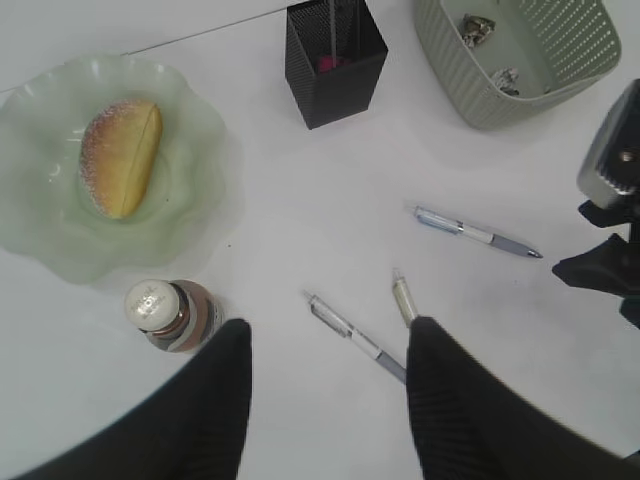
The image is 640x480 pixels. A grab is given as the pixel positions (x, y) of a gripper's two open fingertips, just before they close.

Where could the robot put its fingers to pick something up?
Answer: [[149, 351], [190, 273]]

